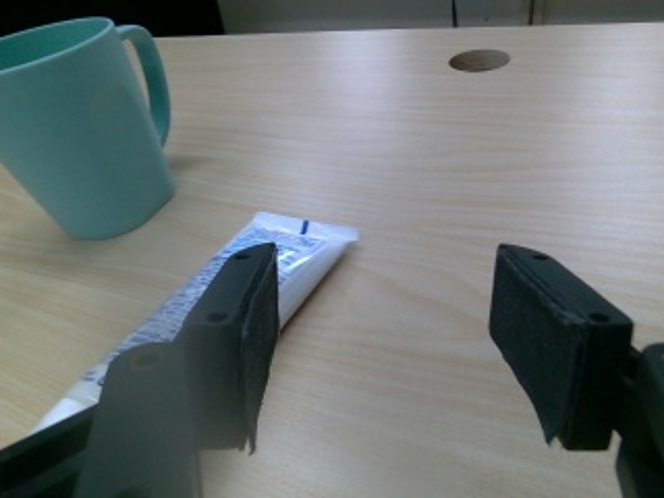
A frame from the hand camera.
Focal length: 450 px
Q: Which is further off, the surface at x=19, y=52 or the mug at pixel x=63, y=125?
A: The surface at x=19, y=52
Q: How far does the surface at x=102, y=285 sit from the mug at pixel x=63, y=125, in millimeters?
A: About 80 mm
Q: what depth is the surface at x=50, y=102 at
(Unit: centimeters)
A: About 20.9 cm
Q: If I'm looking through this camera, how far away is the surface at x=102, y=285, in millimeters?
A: About 236 mm
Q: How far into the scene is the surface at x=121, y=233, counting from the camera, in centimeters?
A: About 26.7 cm
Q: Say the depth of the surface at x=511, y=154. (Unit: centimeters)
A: About 25.9 cm
